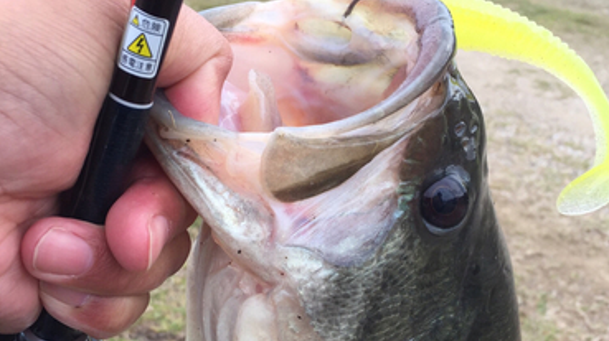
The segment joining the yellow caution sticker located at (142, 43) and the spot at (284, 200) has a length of 7.8 centimeters.
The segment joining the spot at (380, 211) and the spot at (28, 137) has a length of 12.5 centimeters.
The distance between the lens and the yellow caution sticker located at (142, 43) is 38.2 centimeters.
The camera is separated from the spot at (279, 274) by 43.8 centimeters.
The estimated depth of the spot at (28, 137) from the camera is 41.1 centimeters.
